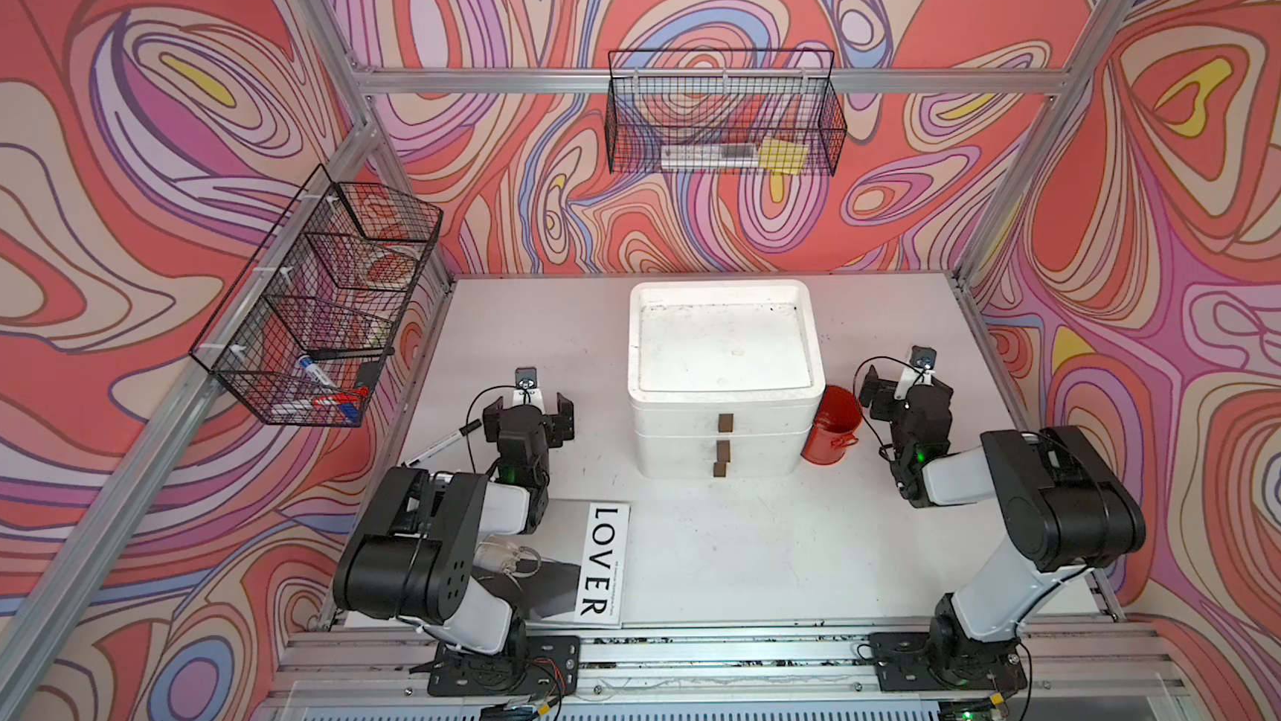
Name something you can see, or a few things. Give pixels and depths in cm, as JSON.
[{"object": "white three-drawer cabinet", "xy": [725, 378], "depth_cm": 76.9}, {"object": "yellow sponge in basket", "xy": [780, 155], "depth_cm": 92.6}, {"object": "clear box in basket", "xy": [714, 155], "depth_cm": 82.8}]
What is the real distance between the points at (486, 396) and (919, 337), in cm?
84.8
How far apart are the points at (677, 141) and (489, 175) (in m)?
0.38
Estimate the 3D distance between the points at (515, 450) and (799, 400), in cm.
38.4
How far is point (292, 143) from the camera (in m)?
0.79
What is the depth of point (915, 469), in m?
0.74
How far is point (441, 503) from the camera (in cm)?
52.7
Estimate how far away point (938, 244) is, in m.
1.22
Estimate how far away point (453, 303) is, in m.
1.21
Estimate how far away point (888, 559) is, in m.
0.83
